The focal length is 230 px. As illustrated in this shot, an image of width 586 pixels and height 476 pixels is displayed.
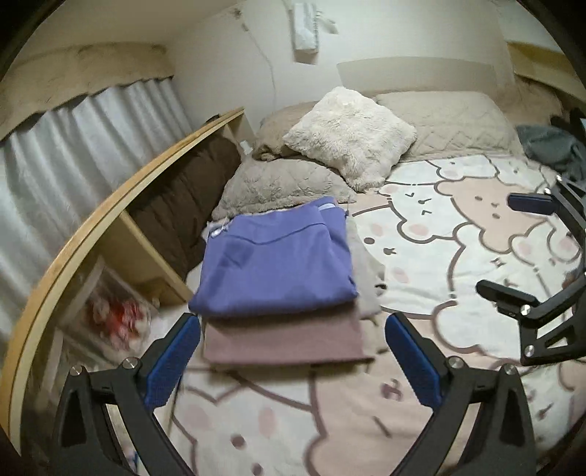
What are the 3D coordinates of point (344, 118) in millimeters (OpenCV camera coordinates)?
(173, -414, 607)

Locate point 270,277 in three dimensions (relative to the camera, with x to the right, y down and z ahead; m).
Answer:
(-0.027, 0.038, 0.309)

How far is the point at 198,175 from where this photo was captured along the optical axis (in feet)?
1.930

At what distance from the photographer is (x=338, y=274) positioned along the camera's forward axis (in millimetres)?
296

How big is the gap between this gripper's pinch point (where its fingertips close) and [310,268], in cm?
17.9

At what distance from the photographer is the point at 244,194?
64.8 centimetres

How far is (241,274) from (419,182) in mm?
578

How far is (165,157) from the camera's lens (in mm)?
420

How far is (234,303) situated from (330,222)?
0.197m

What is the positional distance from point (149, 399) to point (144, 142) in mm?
953

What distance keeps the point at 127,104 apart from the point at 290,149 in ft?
2.328

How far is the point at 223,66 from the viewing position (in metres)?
0.843

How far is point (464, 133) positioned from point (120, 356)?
1.239m

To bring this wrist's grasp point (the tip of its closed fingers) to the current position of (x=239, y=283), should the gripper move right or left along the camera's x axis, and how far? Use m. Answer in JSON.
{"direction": "left", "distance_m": 0.072}

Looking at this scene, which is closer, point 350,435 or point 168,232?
point 350,435

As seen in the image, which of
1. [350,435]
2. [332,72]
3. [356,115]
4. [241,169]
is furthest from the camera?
[332,72]

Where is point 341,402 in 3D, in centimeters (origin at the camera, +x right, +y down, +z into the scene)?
(6.9, 20.3, 24.2)

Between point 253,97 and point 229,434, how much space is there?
51.73 inches

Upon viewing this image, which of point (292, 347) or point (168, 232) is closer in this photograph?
point (292, 347)

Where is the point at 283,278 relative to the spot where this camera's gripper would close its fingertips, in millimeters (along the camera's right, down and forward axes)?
(-9, 4, 174)

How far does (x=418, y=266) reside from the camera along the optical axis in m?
0.384

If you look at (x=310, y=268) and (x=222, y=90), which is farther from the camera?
(x=222, y=90)

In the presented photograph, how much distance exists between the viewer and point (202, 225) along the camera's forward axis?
587 millimetres

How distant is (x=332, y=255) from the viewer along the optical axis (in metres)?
0.316

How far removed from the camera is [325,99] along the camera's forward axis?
2.126ft

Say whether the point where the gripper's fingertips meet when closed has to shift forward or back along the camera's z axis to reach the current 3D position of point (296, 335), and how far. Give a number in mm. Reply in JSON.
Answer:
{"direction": "forward", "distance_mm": 152}

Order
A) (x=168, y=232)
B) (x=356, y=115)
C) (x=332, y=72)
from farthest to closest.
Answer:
(x=332, y=72), (x=356, y=115), (x=168, y=232)
